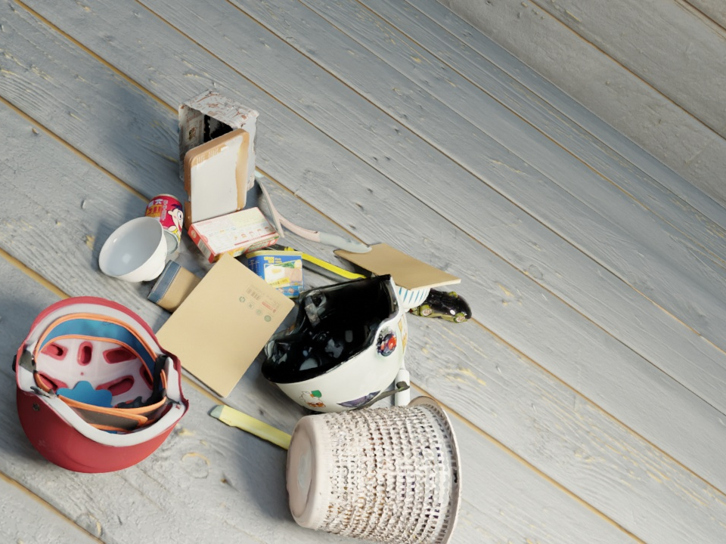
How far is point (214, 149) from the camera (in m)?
1.43
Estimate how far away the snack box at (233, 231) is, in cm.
124.3
